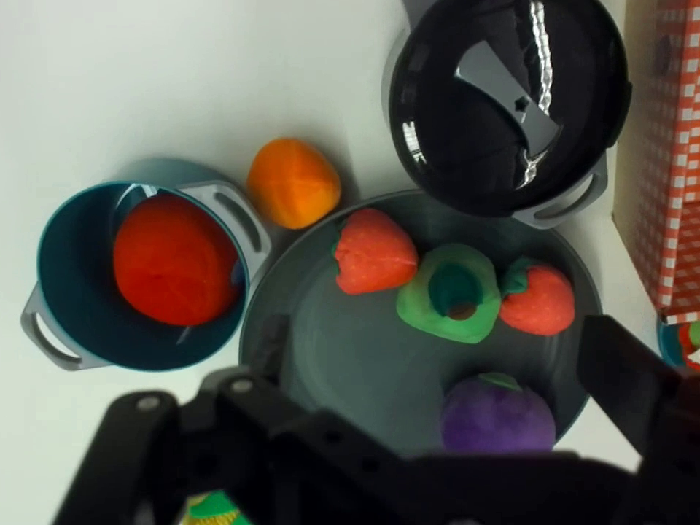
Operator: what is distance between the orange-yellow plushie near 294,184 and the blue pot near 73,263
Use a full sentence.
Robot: The blue pot near 73,263 lies at a distance from the orange-yellow plushie near 294,184 of about 13.8cm.
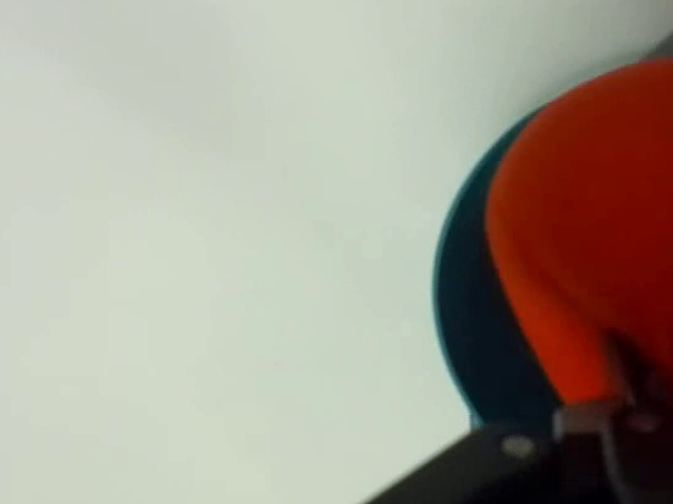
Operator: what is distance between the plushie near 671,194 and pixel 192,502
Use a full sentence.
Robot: Pixel 192,502 lies at a distance from the plushie near 671,194 of about 26.9cm.
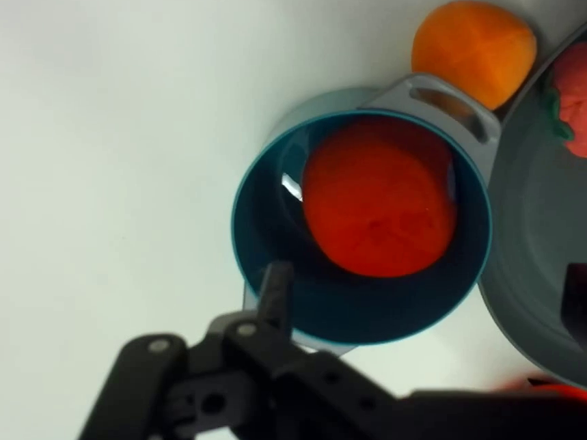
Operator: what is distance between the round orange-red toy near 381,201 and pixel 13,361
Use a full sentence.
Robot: Pixel 13,361 lies at a distance from the round orange-red toy near 381,201 of about 29.4cm.
